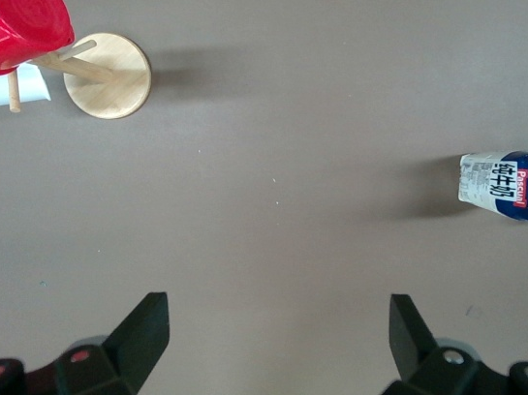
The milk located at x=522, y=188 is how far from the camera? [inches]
approximately 17.7 in
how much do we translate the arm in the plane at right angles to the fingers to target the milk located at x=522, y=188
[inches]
right: 10.9 in, up: 0.8 in
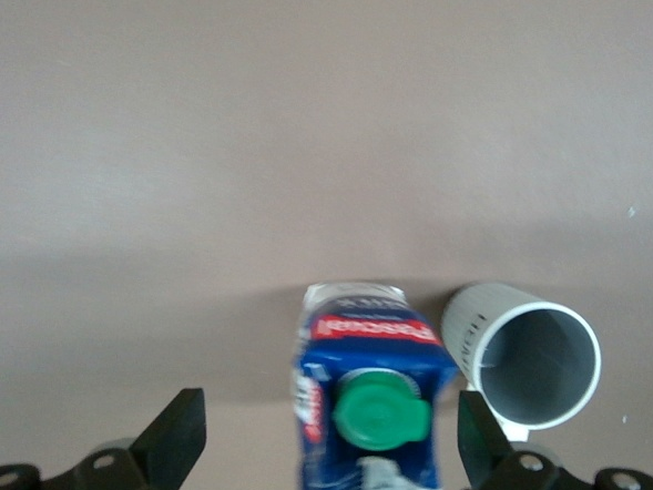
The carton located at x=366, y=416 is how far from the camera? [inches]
approximately 6.4 in
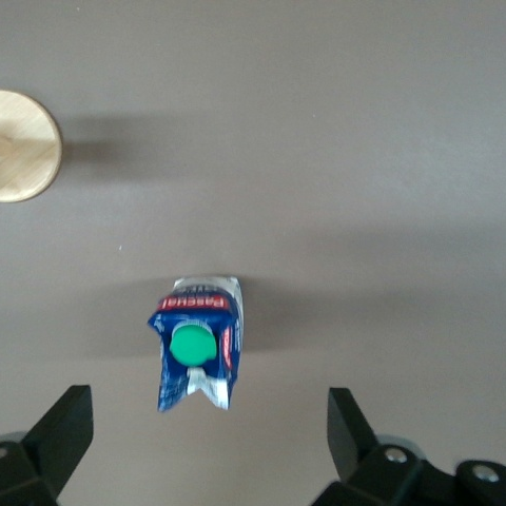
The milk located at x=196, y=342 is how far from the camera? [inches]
approximately 12.1 in
